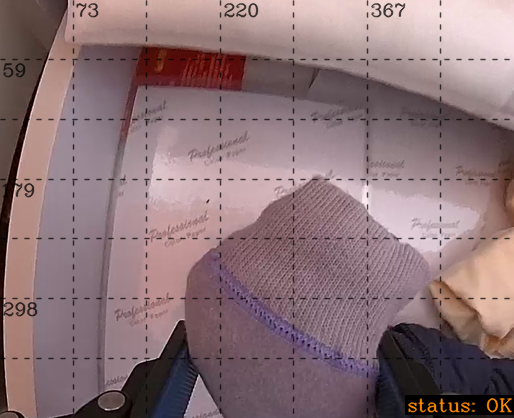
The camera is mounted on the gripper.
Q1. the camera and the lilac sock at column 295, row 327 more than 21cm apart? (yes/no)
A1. No.

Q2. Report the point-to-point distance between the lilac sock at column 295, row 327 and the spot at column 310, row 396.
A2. 2cm.

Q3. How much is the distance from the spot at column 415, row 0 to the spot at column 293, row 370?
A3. 12cm.

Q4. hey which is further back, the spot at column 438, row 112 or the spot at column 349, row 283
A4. The spot at column 438, row 112.

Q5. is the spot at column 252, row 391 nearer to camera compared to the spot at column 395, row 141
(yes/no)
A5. Yes.

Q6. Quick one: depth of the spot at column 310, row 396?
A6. 9cm.

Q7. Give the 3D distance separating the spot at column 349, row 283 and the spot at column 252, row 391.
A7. 4cm.

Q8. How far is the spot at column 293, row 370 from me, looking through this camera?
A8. 9cm.

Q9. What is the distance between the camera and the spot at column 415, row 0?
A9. 10cm.

